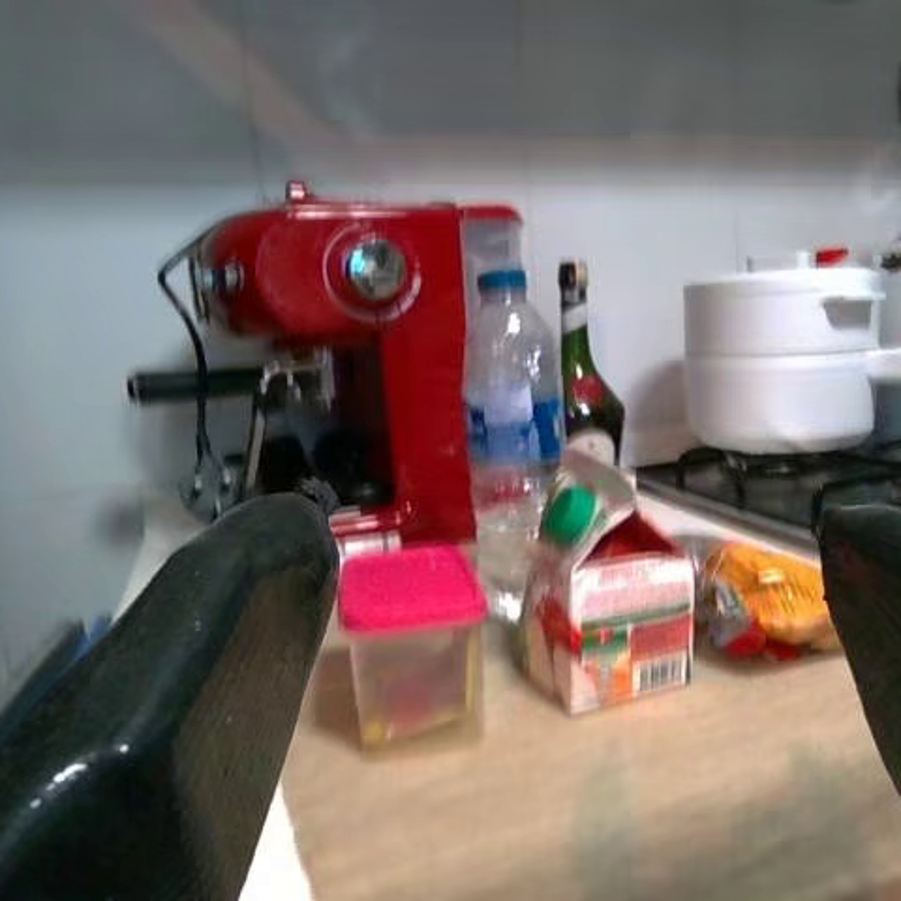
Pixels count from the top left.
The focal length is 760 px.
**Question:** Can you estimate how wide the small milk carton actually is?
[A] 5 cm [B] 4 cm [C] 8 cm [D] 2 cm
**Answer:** C

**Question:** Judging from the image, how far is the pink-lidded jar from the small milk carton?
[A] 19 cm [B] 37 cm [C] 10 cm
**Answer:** C

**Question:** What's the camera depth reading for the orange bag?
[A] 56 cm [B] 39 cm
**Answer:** B

